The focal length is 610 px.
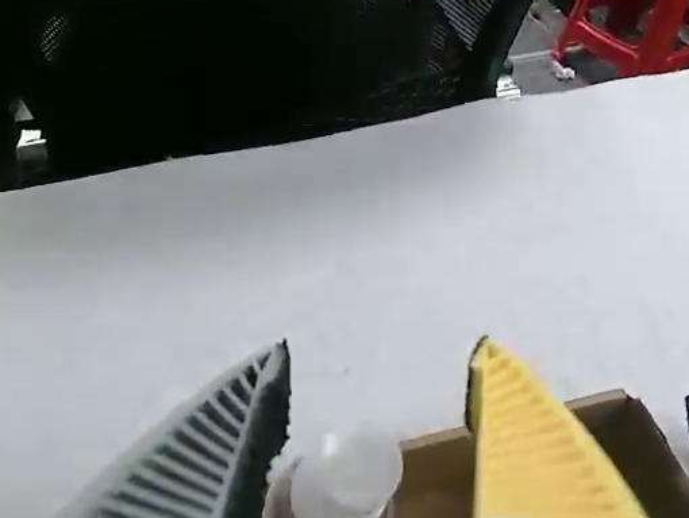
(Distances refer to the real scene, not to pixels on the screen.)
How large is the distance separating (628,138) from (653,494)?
0.244 meters

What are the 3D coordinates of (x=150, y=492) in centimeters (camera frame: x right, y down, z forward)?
(-2.7, 3.2, 8.4)

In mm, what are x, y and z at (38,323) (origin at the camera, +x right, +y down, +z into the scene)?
(-157, 33, 312)

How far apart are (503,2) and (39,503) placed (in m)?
0.459

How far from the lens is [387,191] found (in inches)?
14.73

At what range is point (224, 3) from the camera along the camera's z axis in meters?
0.408

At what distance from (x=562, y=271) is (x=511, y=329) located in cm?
5.1

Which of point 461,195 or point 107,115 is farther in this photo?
point 107,115

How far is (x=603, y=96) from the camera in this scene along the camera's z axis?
17.09 inches

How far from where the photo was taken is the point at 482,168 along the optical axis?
388 millimetres

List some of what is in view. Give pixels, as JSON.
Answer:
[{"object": "clear bottle", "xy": [339, 488]}]

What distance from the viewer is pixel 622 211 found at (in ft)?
1.205

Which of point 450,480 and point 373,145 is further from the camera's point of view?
point 373,145

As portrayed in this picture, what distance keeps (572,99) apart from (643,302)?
17.0 centimetres

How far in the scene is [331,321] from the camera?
1.038 feet

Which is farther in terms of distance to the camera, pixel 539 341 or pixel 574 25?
pixel 574 25

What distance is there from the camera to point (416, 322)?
0.317 meters

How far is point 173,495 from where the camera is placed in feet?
0.278
